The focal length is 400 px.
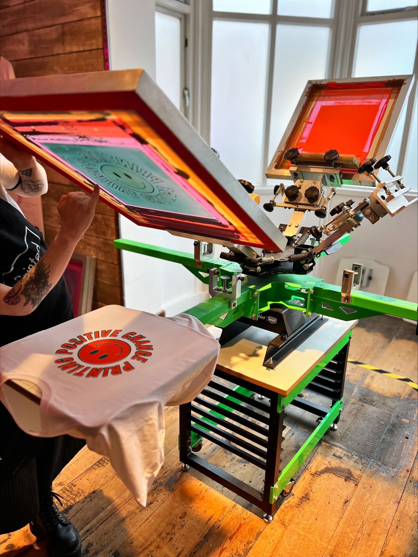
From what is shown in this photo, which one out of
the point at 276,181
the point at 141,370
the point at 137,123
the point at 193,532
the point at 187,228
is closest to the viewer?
the point at 137,123

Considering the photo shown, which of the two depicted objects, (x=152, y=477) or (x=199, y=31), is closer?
(x=152, y=477)

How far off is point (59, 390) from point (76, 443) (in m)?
0.72

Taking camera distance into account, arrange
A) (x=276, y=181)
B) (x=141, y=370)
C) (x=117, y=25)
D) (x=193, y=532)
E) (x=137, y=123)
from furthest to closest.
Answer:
1. (x=276, y=181)
2. (x=117, y=25)
3. (x=193, y=532)
4. (x=141, y=370)
5. (x=137, y=123)

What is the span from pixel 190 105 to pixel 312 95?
1.55 metres

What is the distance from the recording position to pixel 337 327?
1896mm

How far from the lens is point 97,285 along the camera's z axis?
9.88 ft

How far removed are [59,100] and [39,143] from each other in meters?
0.35

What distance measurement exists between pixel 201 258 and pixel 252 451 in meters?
0.83

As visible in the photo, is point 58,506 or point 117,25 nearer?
point 58,506

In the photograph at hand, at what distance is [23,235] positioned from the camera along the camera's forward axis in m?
1.30

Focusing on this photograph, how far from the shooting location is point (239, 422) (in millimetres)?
1673

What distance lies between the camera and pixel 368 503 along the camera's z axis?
1768mm

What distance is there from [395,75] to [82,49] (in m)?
1.82

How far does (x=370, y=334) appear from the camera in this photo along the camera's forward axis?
3363 mm

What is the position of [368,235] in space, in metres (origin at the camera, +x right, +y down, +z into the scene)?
(1.44, -0.39, 3.63)

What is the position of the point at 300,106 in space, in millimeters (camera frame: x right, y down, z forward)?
(438, -829, 1945)

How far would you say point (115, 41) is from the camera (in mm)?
2410

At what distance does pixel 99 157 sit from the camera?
1011mm

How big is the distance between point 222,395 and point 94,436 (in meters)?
1.83

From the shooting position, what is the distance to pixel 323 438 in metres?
2.17

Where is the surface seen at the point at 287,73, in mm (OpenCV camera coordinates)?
(665, -1743, 3428)

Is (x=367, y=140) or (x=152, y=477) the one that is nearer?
(x=152, y=477)
